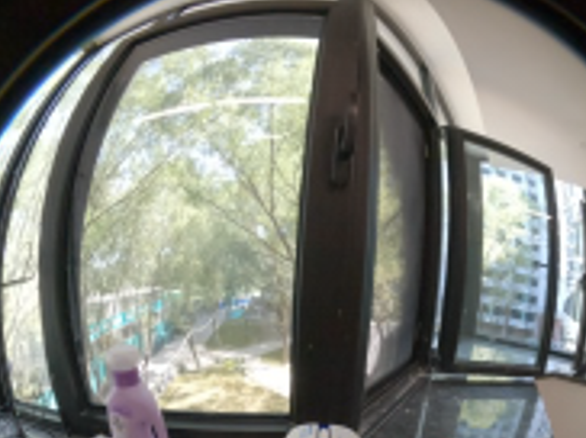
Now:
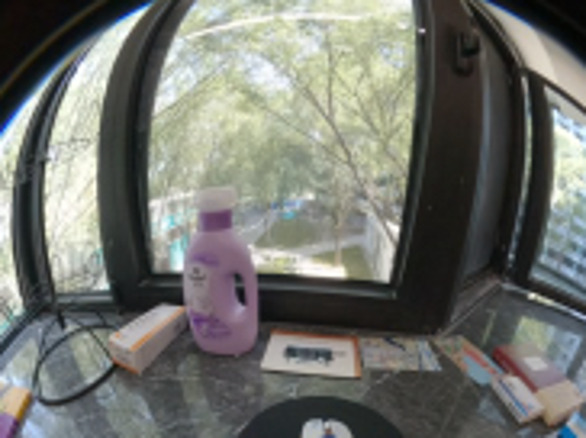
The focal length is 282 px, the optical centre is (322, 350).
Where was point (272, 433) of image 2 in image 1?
out of view
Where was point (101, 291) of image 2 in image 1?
[51, 410]
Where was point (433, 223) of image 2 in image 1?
[317, 358]
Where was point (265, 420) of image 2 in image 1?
out of view
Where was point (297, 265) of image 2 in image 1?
[206, 404]
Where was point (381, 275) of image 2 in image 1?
[282, 407]
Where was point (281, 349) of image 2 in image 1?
out of view
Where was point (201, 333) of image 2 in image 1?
out of view
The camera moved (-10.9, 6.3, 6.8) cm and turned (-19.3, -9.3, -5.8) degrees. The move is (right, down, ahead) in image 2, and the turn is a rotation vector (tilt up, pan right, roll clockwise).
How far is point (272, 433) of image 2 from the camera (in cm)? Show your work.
Same point in image 1: out of view, so can't triangulate
Depth ~ 34.7 cm
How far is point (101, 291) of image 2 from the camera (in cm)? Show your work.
Same point in image 1: (51, 410)
Lens distortion: too large to triangulate
Depth ~ 52.9 cm
